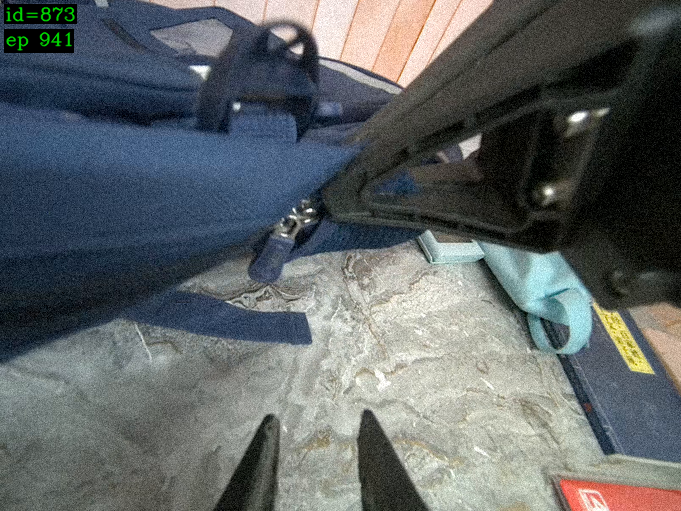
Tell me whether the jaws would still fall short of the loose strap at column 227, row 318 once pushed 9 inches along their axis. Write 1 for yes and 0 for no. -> 0
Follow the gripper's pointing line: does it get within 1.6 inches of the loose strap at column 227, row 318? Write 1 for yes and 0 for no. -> 0
